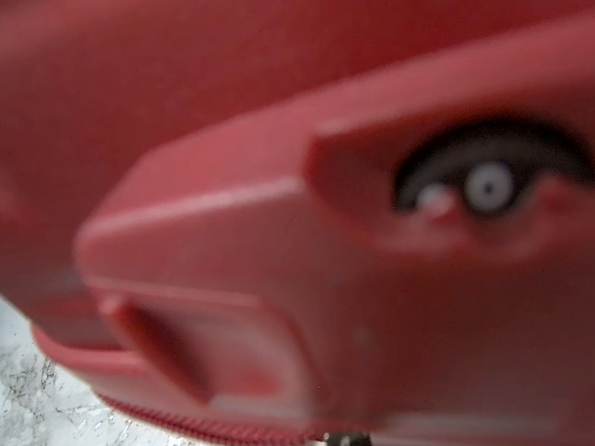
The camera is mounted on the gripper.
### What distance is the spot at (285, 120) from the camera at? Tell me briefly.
Around 0.049 meters.

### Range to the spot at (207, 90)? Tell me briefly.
Roughly 0.050 meters from the viewpoint.

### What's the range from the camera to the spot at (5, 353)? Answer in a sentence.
It's roughly 0.326 meters from the lens.

